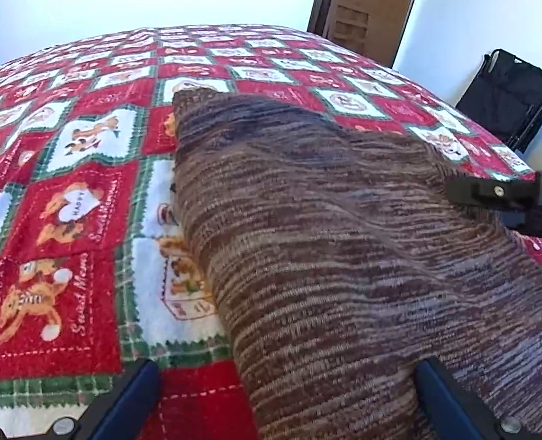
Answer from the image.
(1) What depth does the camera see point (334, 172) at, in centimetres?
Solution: 17.1cm
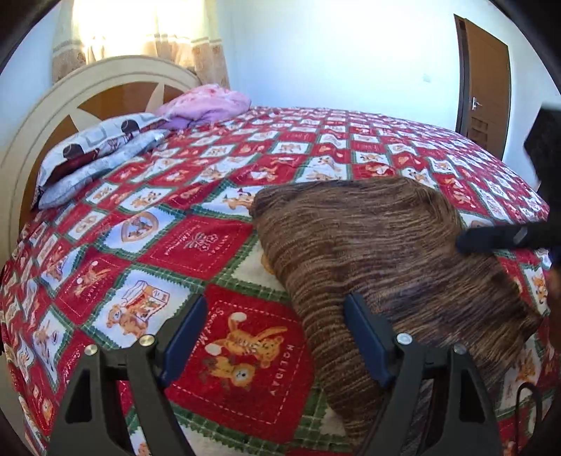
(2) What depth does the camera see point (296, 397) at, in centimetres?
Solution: 9.7cm
